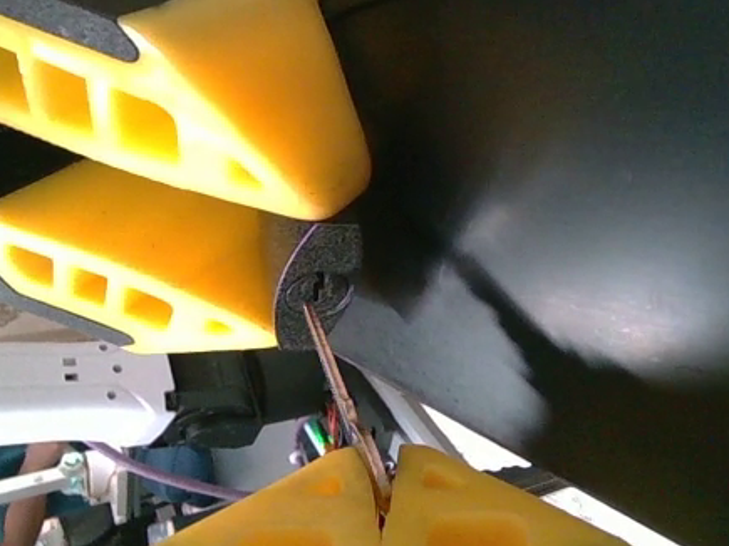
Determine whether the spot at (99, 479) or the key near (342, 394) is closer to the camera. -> The key near (342, 394)
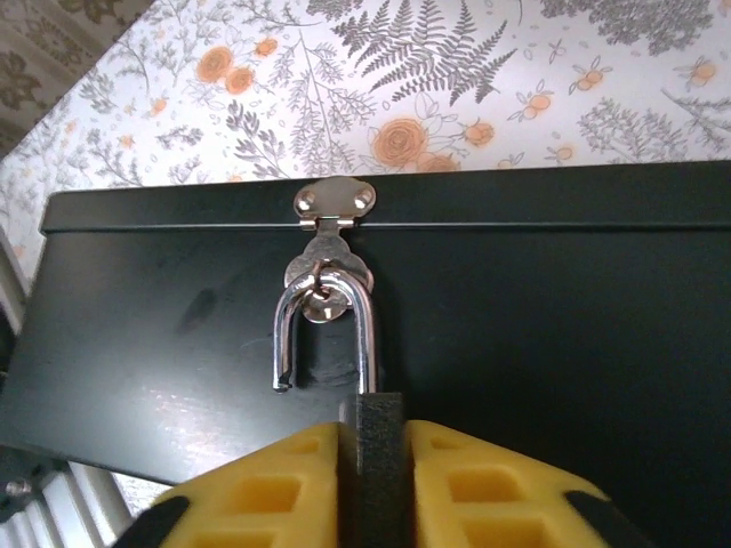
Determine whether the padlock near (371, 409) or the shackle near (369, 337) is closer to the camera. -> The padlock
